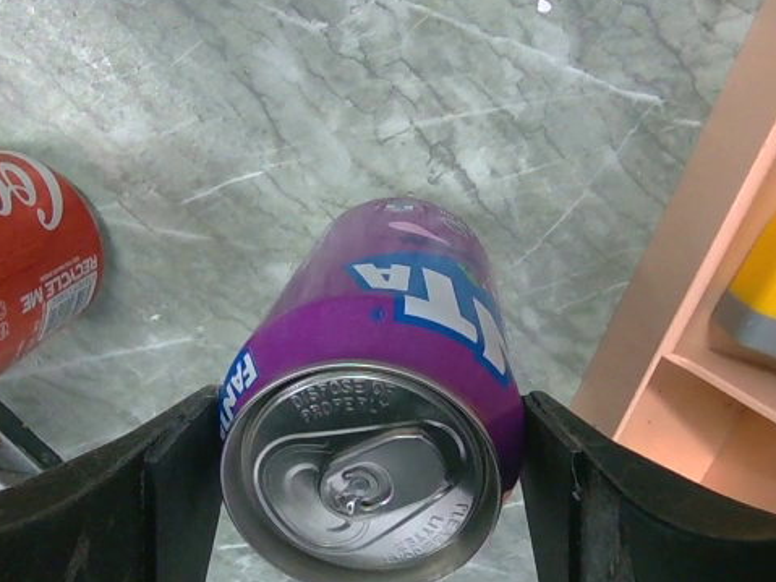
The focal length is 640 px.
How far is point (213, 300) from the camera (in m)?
0.233
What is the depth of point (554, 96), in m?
0.198
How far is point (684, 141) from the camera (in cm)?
20.1
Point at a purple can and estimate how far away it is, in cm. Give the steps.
Pixel: (365, 407)
Opposite edges: (220, 401), (518, 392)
Span in pixels = sqrt((518 - 220)**2 + (401 - 392)**2) = 298 px
Real span ~ 5.8 cm
Depth = focal length * real span / span in pixels = 640 * 5.8 / 298 = 12.5 cm
